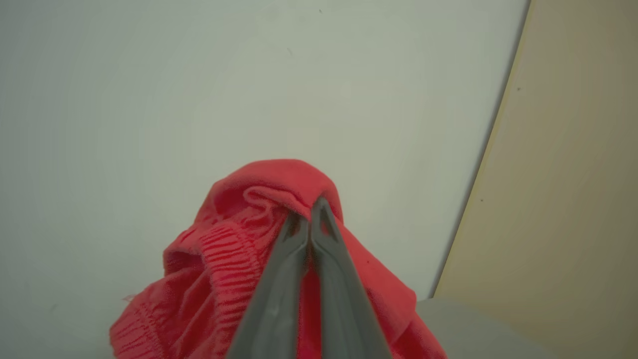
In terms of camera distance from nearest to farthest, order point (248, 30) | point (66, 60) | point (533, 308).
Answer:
point (66, 60), point (248, 30), point (533, 308)

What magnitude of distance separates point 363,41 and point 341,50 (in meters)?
0.056

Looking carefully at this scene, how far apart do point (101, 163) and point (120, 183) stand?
0.036 m

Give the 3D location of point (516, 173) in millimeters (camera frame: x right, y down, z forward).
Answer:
(579, -12, 708)

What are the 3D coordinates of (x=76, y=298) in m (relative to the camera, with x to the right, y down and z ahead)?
(-0.376, 0.188, 0.360)

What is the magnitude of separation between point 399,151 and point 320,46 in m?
0.322

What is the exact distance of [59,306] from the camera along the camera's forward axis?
1.147 ft

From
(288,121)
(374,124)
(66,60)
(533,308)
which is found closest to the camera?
(66,60)

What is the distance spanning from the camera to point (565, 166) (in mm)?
623

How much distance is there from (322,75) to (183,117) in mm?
257

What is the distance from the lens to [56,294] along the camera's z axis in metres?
0.344

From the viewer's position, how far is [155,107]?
1.151 feet

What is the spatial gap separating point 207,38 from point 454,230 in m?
0.886

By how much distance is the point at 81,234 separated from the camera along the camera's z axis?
34.3 centimetres

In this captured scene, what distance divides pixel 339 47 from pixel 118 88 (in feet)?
1.206

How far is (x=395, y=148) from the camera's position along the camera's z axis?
0.617 meters

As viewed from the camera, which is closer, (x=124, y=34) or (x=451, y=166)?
(x=124, y=34)

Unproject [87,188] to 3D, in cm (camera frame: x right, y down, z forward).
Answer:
(-32.4, 1.6, 33.3)

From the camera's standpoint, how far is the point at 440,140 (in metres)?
0.687

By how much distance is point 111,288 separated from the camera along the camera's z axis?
0.387m

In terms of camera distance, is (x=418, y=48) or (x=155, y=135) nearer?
(x=155, y=135)

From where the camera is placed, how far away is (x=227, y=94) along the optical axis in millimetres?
399

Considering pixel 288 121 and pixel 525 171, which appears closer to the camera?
pixel 288 121
